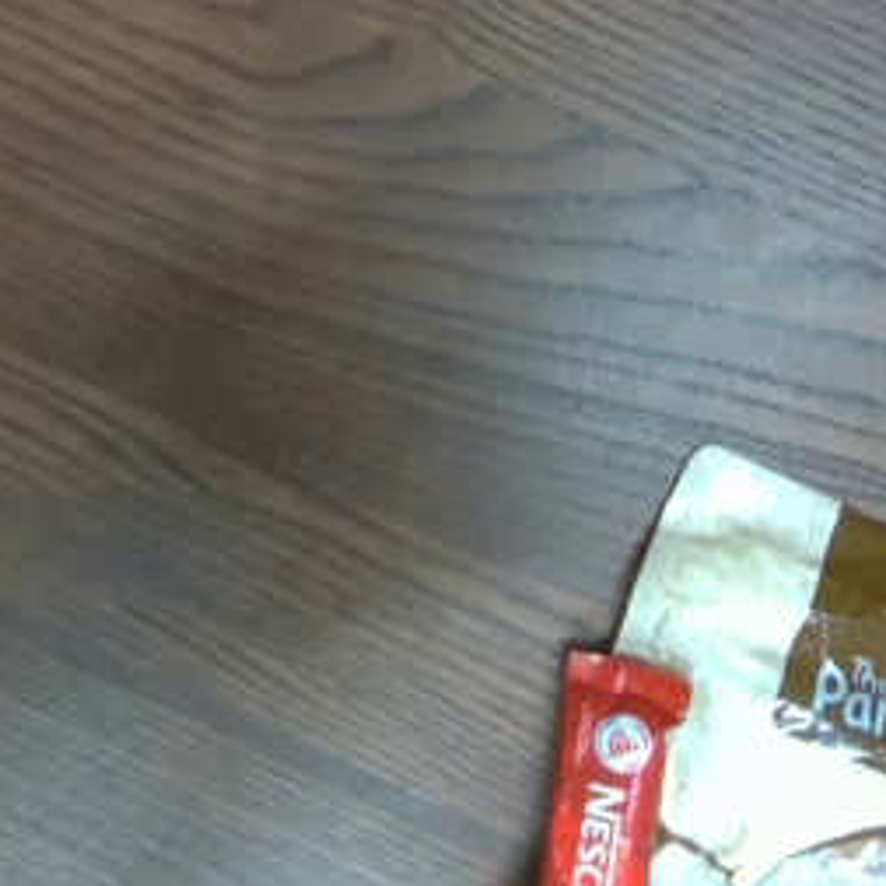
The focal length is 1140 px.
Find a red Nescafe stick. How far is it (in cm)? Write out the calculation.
Location: (628, 695)
Opposite edges: (547, 854), (647, 867)
Span in the image = √((647 - 547)² + (867 - 854)²) = 101 px
Actual span ≈ 2.7 cm
Depth = focal length × actual span / span in the image = 1140 × 2.7 / 101 = 30.5 cm
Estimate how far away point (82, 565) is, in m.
0.332
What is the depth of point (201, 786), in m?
0.339
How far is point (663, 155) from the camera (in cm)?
30.6
